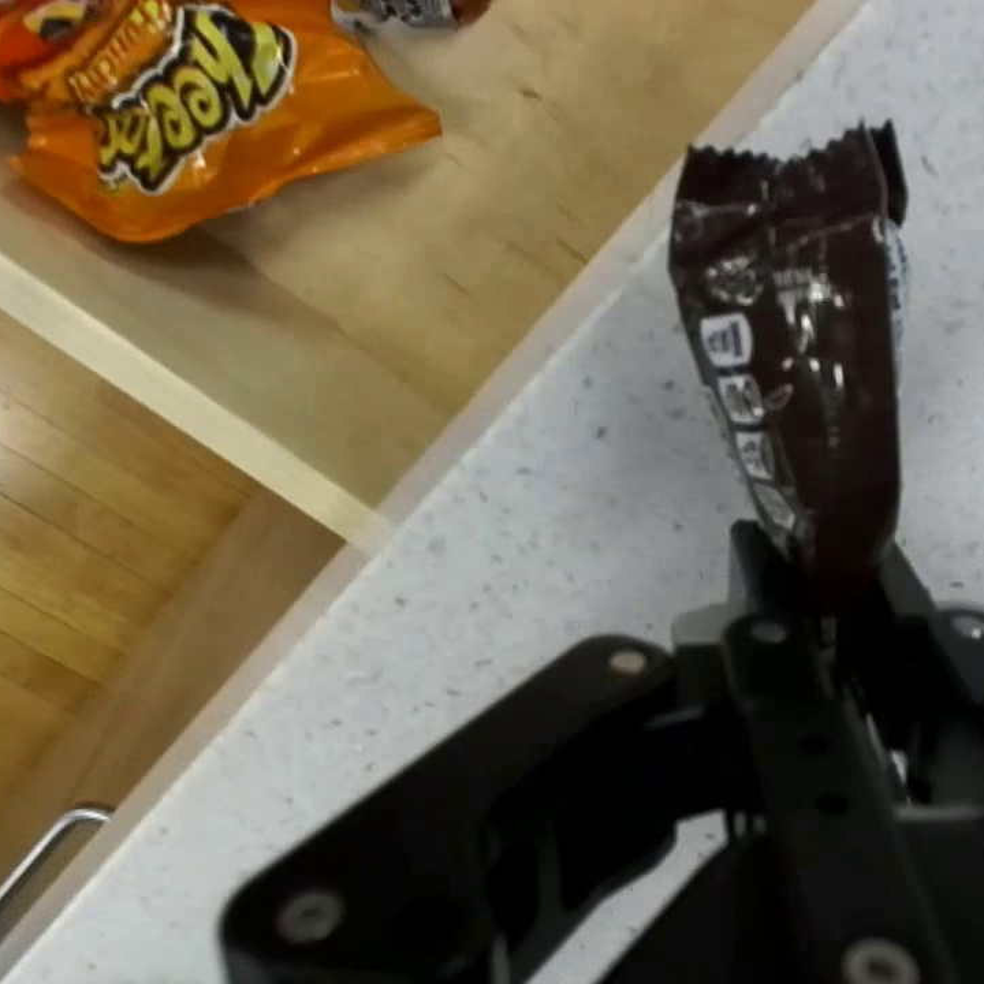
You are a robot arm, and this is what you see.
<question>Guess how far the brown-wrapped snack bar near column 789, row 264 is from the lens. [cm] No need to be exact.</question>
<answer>Looks like 12 cm.</answer>
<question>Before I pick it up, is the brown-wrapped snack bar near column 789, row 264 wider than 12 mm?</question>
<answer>yes</answer>
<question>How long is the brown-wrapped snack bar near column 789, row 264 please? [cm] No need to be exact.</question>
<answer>About 5 cm.</answer>
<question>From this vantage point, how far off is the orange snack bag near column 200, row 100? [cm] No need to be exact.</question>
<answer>It's roughly 27 cm from the lens.</answer>
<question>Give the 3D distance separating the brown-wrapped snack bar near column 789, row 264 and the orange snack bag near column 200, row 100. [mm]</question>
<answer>About 214 mm apart.</answer>
